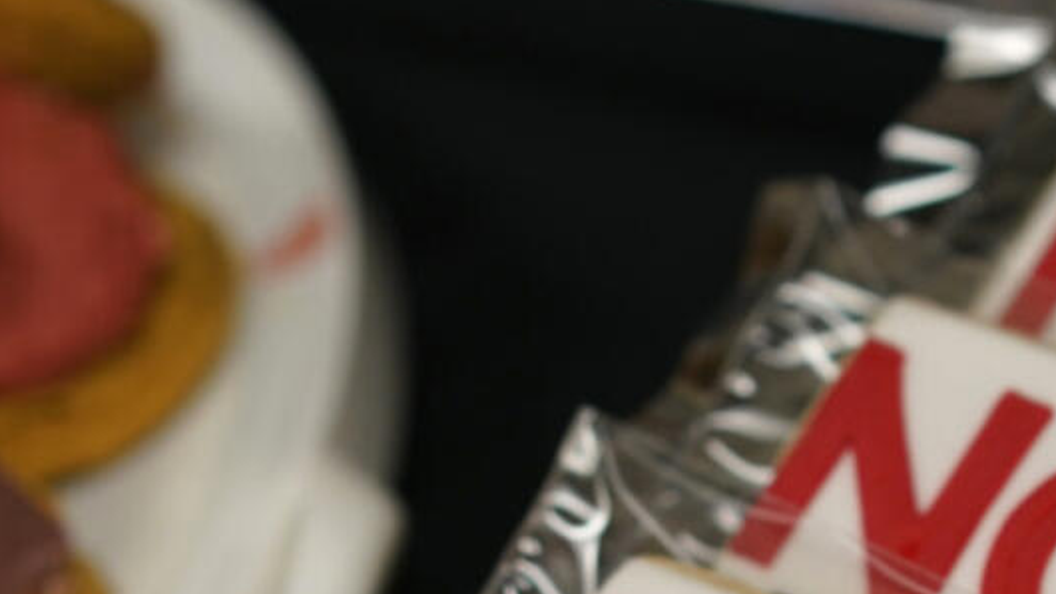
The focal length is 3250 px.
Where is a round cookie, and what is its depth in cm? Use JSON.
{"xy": [122, 369], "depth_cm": 39.5}
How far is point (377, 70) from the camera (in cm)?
46.0
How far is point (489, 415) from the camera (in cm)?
41.9
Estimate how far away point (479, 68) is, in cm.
45.7
